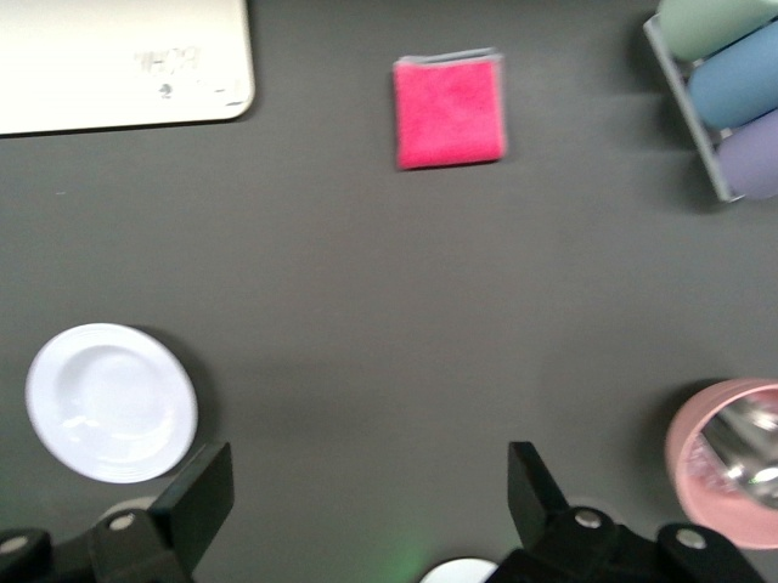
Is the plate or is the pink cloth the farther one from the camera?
plate

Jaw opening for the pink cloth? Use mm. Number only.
119

